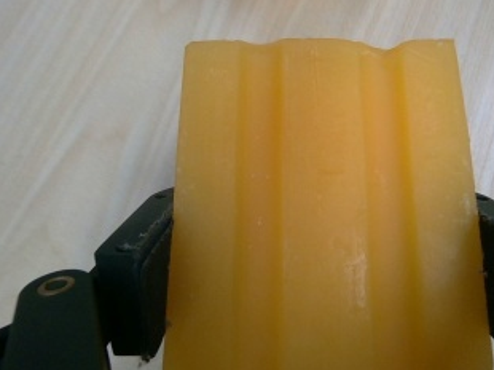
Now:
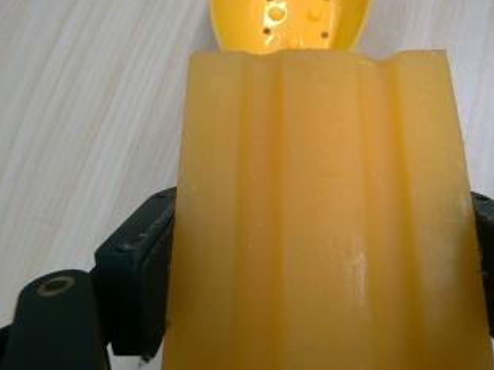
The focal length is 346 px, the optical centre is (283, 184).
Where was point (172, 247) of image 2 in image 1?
on the gripper
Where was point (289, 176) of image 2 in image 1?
moved
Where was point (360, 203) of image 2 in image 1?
moved
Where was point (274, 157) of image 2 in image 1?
moved
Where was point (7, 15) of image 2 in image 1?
out of view
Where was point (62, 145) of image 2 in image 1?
out of view
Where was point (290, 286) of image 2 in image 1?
moved
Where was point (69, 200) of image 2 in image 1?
out of view
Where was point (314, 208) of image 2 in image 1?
moved
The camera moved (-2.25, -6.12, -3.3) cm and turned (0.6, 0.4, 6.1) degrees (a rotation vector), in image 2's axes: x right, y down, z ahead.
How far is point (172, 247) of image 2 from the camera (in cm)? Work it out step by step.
Same point in image 1: it moves with the camera, so can't triangulate
Depth ≈ 7.8 cm
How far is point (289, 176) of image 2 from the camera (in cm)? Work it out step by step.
Same point in image 1: it moved, so can't triangulate
Depth ≈ 8.0 cm
